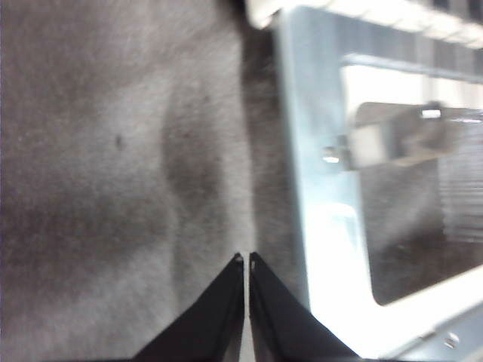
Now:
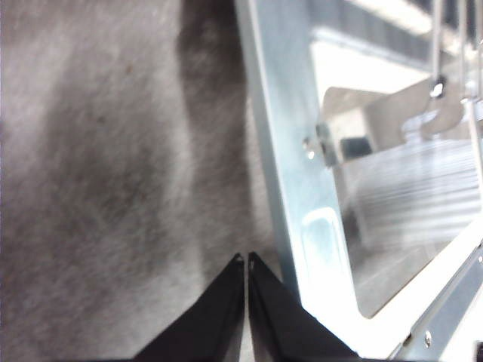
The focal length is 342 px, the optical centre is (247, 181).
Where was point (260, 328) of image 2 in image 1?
on the gripper
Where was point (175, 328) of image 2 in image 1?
on the gripper
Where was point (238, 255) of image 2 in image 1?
on the gripper
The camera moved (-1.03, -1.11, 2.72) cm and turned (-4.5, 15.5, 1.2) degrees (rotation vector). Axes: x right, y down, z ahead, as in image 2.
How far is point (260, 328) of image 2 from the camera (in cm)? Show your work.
In image 1: it moves with the camera, so can't triangulate
Depth by eye ≈ 8.3 cm
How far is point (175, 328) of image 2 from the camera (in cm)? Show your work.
In image 1: it moves with the camera, so can't triangulate
Depth by eye ≈ 7.5 cm
